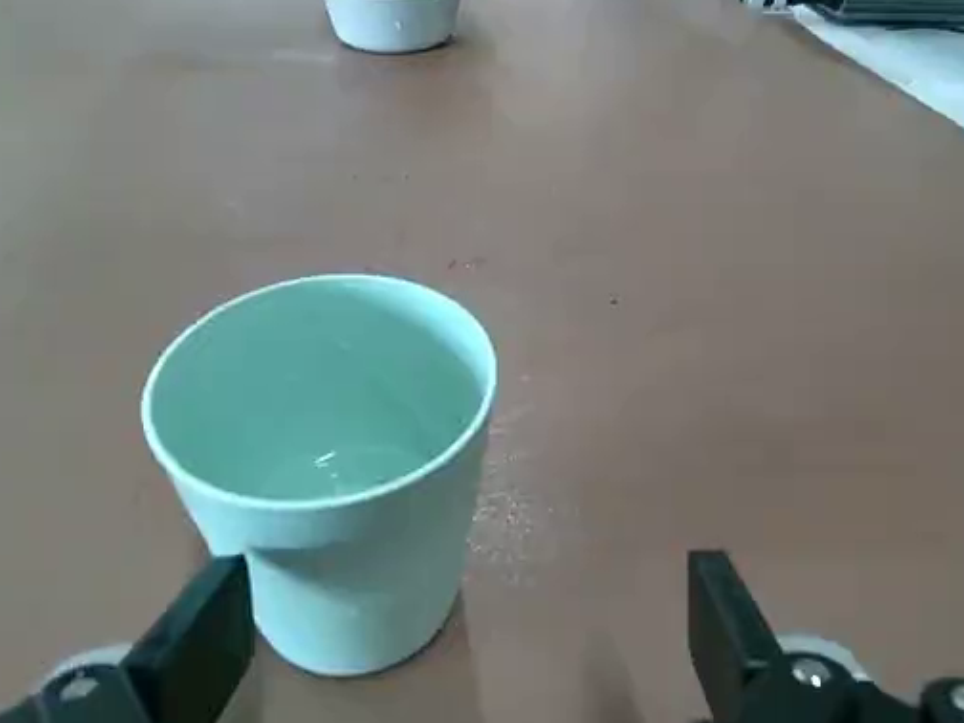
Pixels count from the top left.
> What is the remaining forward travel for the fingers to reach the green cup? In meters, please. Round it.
0.06 meters
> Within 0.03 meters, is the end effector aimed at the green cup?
nope
